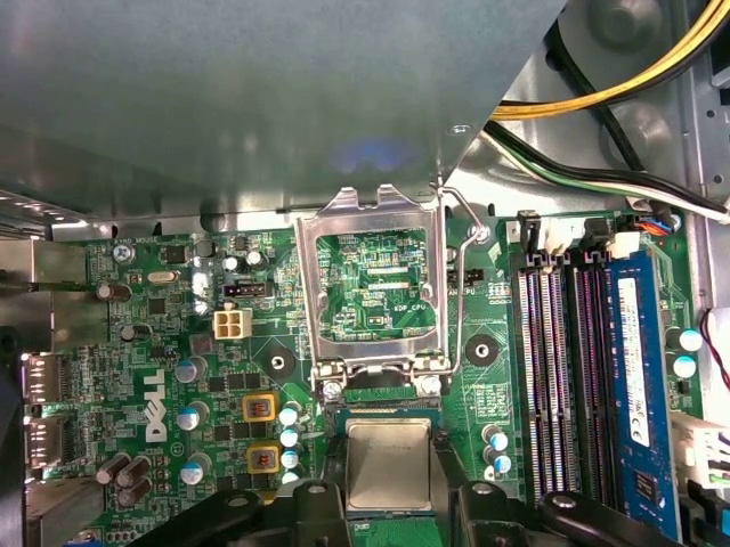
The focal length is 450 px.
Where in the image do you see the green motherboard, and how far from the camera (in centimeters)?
[147, 343], 16.8 centimeters

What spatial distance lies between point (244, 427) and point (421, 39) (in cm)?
14.3

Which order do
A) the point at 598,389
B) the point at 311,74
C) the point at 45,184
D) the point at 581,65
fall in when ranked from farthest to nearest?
the point at 581,65
the point at 598,389
the point at 45,184
the point at 311,74

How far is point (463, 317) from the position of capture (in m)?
0.17

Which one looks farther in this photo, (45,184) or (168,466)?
(168,466)

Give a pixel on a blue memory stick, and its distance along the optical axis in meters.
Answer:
(635,365), 0.146 meters

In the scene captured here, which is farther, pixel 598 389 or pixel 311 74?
pixel 598 389

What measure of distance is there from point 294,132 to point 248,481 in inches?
5.00

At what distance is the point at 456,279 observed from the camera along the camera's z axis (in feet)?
0.55

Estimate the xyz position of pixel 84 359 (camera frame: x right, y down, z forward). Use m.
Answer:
(-0.105, 0.030, 0.167)

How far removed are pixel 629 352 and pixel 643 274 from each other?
2.7 cm

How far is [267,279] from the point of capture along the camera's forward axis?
16.9 centimetres

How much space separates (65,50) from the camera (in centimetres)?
6.4

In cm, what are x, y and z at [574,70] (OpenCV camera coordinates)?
(8.5, -8.5, 18.1)

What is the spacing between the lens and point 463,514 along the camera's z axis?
98 millimetres

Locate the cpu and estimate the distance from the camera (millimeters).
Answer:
[389,463], 158 millimeters

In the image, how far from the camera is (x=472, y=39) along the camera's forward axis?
67 millimetres

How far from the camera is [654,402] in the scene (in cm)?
13.8

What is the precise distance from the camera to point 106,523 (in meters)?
0.16

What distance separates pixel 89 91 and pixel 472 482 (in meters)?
0.12
